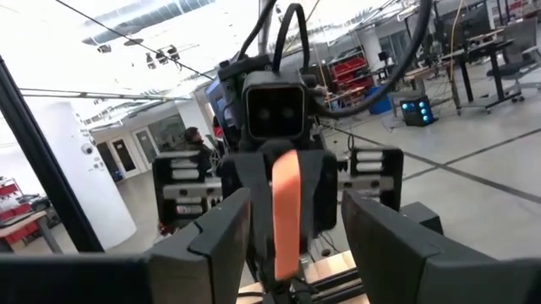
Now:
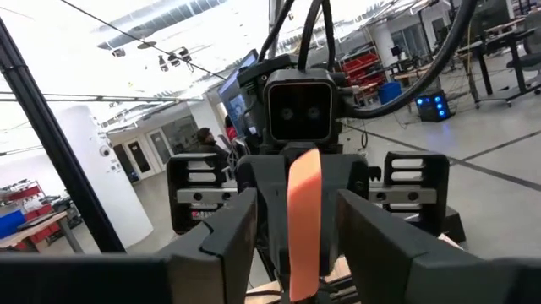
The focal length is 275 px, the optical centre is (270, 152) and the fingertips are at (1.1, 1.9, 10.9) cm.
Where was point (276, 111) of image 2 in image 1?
[254, 111]
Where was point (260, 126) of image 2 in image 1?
[239, 123]
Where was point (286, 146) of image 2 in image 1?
[264, 144]
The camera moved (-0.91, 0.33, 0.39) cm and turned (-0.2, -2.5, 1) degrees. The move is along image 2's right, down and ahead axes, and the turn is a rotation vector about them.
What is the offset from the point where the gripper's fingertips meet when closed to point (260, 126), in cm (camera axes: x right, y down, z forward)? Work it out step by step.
Match in image 1: (239, 123)
Lens distortion: small
With the camera's turn undone = (239, 123) rotated by (0.2, 2.5, -1) degrees = (251, 123)
Shift in x = 251 − 260 = -9 px, too small to triangulate
Depth ≈ 26.1 cm
Right of the camera = (x − centre x) × depth ÷ focal length = (260 − 270) × 26.1 ÷ 275 = -0.9 cm
Down from the camera = (y − centre y) × depth ÷ focal length = (126 − 152) × 26.1 ÷ 275 = -2.5 cm
Offset = (right, down, depth) − fingertips = (-0.9, -2.5, 26.1) − (1.1, 1.9, 10.9) = (-2.0, -4.4, 15.2) cm
Would closing now pinch that exact spot? no
